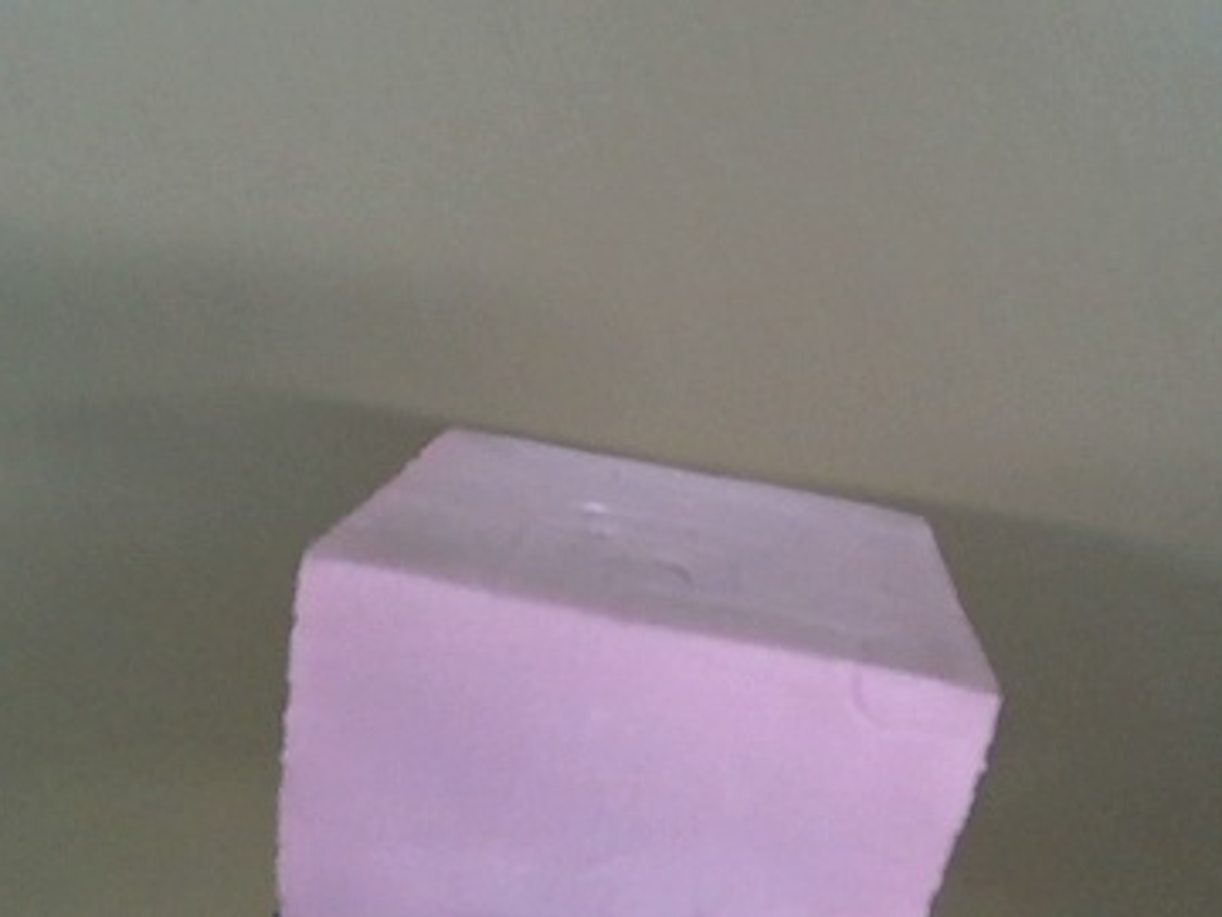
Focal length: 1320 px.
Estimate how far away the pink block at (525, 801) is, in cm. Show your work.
True size ≈ 6.2 cm
Endpoints: (287, 755), (936, 882)
Apparent size = √((936 - 287)² + (882 - 755)²) = 661 px
Distance from the camera = focal length · true size / apparent size = 1320 · 6.2 / 661 = 12.4 cm
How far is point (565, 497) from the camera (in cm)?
15.8
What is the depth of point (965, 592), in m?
0.246
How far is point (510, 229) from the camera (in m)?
0.240
